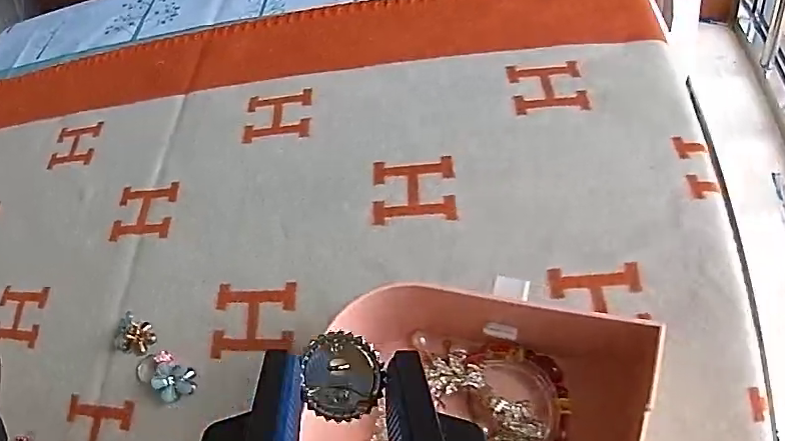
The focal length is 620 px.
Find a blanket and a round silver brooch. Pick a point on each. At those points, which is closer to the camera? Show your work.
Blanket: pixel (312, 186), depth ≈ 36.3 cm
Round silver brooch: pixel (339, 378), depth ≈ 12.1 cm
Compare the depths: 12.1 < 36.3
Answer: round silver brooch
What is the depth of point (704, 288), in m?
0.262
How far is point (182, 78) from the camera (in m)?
0.464
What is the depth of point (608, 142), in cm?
32.6
